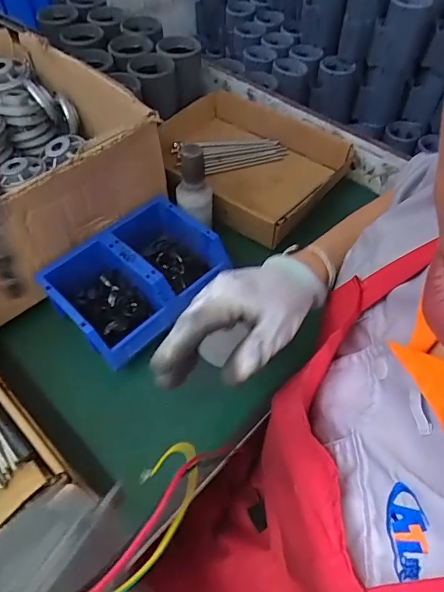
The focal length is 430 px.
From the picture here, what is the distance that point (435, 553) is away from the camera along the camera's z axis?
199 millimetres

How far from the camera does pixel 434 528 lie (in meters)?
0.200

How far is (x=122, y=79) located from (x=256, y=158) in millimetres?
259

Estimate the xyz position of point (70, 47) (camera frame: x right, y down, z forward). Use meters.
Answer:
(-0.271, -0.445, 0.780)

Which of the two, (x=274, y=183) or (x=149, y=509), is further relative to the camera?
(x=274, y=183)

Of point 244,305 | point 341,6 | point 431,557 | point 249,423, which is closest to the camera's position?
point 431,557

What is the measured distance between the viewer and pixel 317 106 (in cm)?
97.3

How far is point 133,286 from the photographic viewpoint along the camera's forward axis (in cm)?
58.2

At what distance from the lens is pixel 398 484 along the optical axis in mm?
224

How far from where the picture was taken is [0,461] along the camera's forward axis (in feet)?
1.368

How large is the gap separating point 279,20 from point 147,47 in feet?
1.608

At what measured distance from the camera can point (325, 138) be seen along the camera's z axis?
0.766m

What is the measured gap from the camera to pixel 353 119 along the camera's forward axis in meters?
1.018

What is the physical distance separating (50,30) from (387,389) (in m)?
0.908

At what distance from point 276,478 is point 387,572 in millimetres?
132

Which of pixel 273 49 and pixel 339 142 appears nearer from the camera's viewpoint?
pixel 339 142

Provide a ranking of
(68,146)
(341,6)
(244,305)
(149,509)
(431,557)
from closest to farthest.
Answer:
(431,557) < (244,305) < (149,509) < (68,146) < (341,6)

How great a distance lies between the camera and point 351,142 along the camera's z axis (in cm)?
72.8

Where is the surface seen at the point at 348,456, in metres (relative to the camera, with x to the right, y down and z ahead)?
(0.080, 0.101, 0.275)

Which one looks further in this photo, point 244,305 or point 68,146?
point 68,146

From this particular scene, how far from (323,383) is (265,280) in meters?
0.090

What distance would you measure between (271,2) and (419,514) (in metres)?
1.259

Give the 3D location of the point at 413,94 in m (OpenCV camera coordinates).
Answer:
(0.447, -0.471, 1.016)
